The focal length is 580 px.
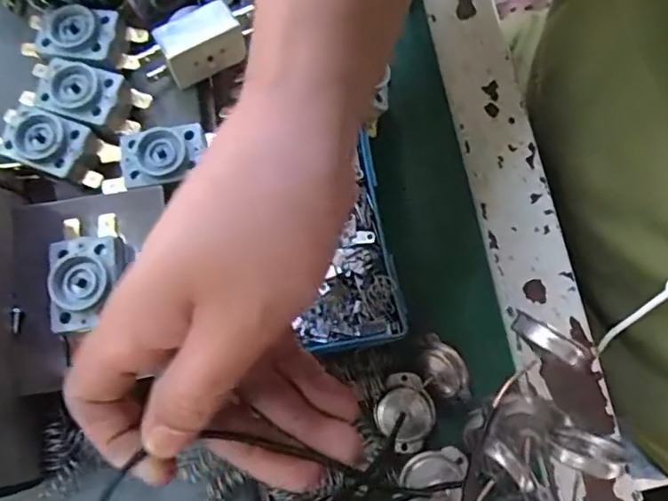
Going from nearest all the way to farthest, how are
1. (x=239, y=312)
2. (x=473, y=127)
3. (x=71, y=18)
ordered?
(x=239, y=312), (x=71, y=18), (x=473, y=127)

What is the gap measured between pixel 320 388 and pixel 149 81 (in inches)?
6.89

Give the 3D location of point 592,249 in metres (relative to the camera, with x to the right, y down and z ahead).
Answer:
(0.139, -0.001, 0.311)

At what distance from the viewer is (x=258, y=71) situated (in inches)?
6.92

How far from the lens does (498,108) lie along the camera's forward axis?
314mm

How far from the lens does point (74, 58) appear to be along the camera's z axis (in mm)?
274

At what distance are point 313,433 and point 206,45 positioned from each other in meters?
0.179

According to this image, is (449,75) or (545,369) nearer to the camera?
(545,369)

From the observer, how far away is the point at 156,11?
28.7cm

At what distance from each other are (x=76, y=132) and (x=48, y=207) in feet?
0.129

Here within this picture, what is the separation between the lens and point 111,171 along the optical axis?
0.272 metres

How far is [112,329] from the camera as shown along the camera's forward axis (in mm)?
171

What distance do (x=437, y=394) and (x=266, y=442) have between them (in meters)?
0.104

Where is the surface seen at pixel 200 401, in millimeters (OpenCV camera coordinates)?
(-39, 44, 168)

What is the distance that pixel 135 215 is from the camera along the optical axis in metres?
0.249

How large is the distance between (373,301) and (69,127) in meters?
0.162

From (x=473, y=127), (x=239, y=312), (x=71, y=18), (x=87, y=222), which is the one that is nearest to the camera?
(x=239, y=312)

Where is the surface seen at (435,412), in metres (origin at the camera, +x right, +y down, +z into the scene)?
(0.047, 0.075, 0.268)

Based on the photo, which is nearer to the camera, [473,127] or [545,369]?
[545,369]

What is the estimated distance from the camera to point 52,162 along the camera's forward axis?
26.1 centimetres

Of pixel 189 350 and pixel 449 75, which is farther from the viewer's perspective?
pixel 449 75

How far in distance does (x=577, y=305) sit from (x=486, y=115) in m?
0.111

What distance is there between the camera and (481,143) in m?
0.311
